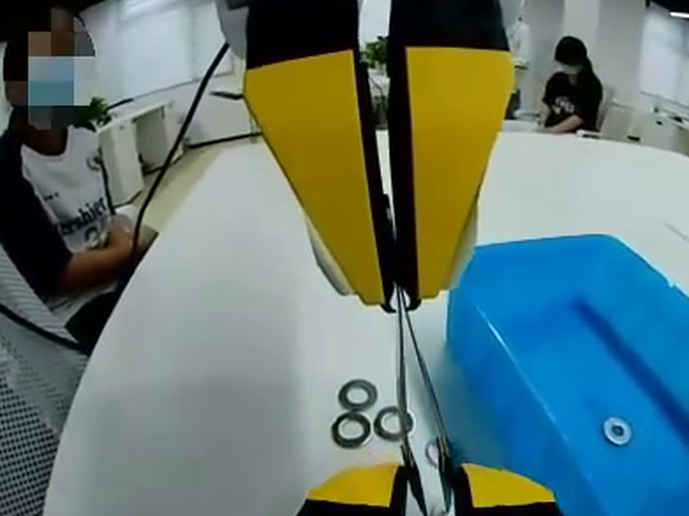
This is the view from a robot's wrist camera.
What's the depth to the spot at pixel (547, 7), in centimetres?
approximately 333.7 centimetres

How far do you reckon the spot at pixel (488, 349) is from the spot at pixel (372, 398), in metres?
approximately 0.063 metres

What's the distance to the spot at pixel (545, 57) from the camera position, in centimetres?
approximately 361.4 centimetres

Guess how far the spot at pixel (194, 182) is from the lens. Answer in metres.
approximately 3.191 metres

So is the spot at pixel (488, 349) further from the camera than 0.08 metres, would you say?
yes

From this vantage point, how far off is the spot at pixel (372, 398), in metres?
approximately 0.171 metres

